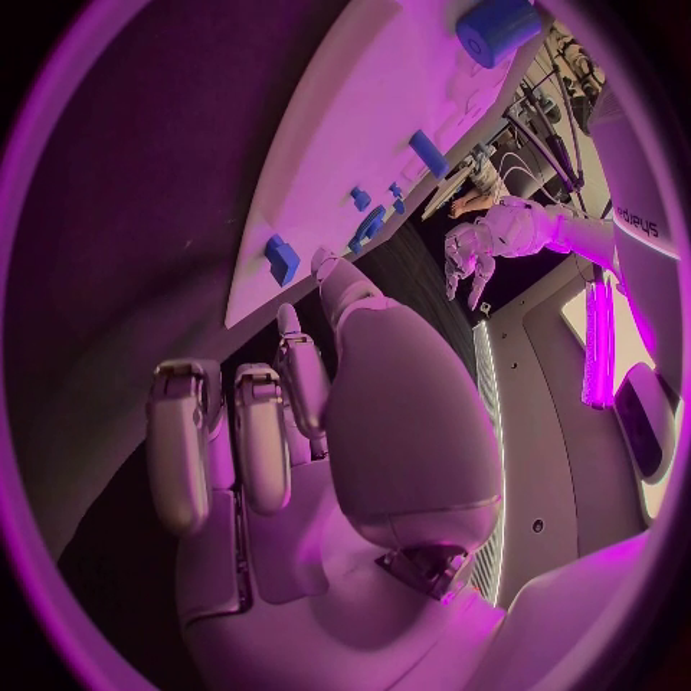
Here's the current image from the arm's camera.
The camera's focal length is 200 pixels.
closer to viewer point (497,405) vs point (474,330): point (497,405)
point (179,323) z distance from camera (centimetres): 11.2
estimated 3D distance, point (304,148) to point (474,330) (centimetres): 315.3
closer one (point (304,148), point (344,180)): point (304,148)
Distance (point (497,405), point (303,258)) (centimetres): 206.7
farther from viewpoint point (199,301) vs point (303,258): point (303,258)
est. distance point (179,323) to point (199,301) (centimetres): 2.0
